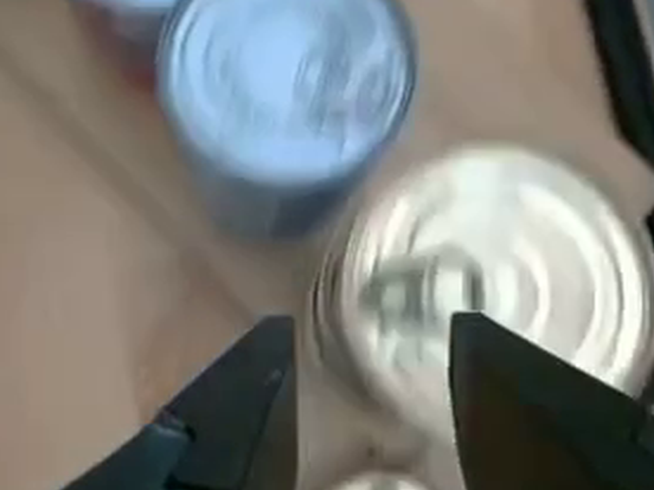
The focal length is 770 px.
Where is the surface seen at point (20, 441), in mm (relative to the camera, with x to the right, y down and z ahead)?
(-154, 99, 382)

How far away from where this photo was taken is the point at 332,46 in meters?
0.254

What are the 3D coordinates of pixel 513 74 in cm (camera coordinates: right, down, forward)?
(9.4, -8.7, 39.6)

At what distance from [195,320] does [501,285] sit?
231 mm

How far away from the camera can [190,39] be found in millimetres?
249

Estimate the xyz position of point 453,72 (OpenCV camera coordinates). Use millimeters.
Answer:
(64, -88, 393)

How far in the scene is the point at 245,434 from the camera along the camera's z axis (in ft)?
0.233

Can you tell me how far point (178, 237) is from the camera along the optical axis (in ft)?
1.340

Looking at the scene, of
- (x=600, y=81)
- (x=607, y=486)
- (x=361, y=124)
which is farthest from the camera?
(x=600, y=81)

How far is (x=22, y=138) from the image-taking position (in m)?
0.408

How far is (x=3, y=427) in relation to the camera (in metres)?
0.382

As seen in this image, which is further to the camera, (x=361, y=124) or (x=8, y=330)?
(x=8, y=330)

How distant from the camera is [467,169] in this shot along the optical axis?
8.38 inches

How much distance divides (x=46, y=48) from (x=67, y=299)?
128mm

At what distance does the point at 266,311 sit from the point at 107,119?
0.121m

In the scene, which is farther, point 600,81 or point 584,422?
point 600,81

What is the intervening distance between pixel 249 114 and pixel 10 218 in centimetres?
20.9

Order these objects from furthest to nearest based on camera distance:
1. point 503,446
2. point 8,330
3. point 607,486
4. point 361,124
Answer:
point 8,330
point 361,124
point 503,446
point 607,486

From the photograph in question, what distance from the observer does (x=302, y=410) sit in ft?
1.313

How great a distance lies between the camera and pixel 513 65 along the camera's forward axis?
0.396 metres

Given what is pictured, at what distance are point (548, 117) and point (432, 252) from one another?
0.707 ft

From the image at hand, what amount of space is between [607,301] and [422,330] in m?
0.048
